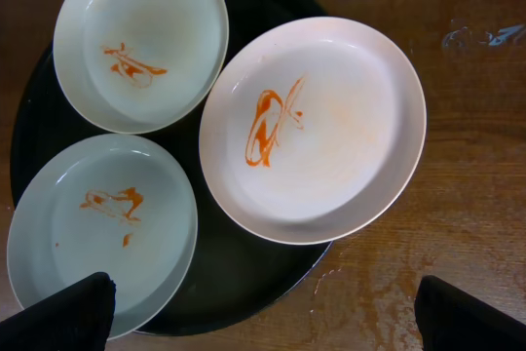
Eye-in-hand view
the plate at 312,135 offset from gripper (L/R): 0.041 meters to the right
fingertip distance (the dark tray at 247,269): 0.193 meters
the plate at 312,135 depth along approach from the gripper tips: 0.189 meters
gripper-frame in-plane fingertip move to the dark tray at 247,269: 0.014 meters to the left / 0.122 meters down
